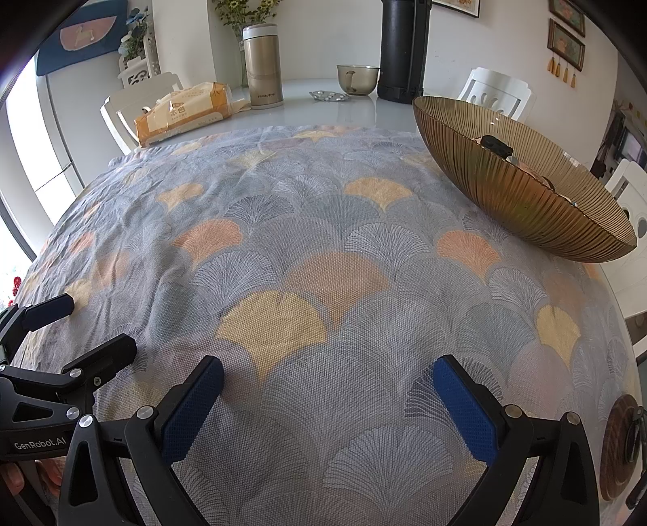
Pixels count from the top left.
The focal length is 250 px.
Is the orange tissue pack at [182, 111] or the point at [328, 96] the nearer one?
That's the orange tissue pack.
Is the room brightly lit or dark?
Brightly lit
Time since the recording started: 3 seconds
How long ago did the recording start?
3 seconds ago
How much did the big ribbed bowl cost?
Can't tell from the photo
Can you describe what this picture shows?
Black gripper jaws reach over a table with a fan-patterned cloth, with a large ribbed gold bowl, an orange and white pack, a metallic tumbler and white chairs around it.
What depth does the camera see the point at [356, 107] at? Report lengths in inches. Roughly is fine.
Estimated at 15 inches.
